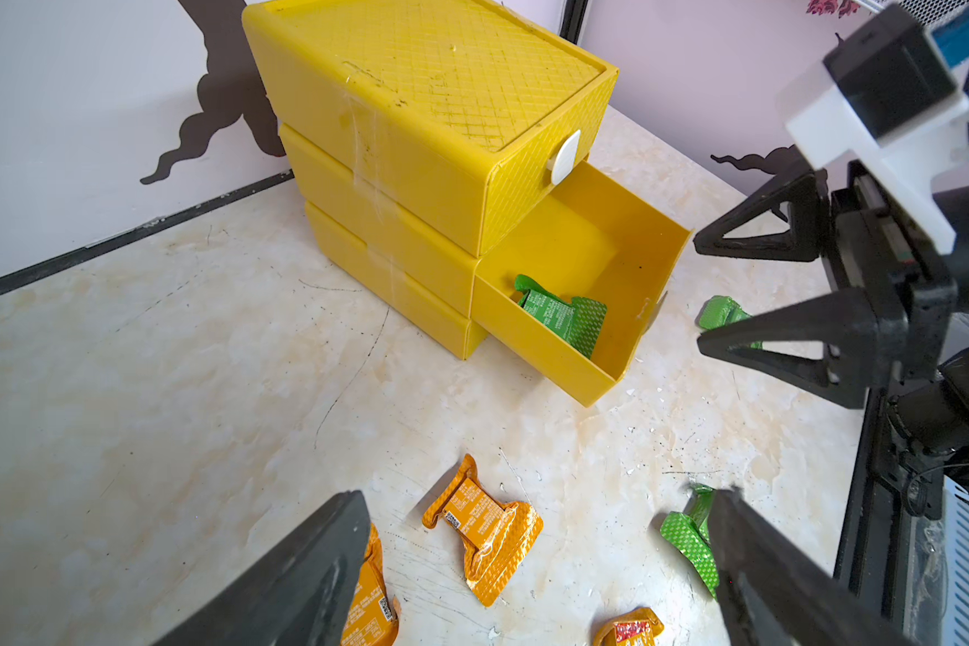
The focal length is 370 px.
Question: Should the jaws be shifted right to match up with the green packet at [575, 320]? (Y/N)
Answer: Y

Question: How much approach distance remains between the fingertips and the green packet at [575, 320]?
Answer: Still 21.5 centimeters.

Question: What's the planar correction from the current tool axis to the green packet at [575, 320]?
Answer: The gripper should go 3.9 centimeters right and 6.8 centimeters down.

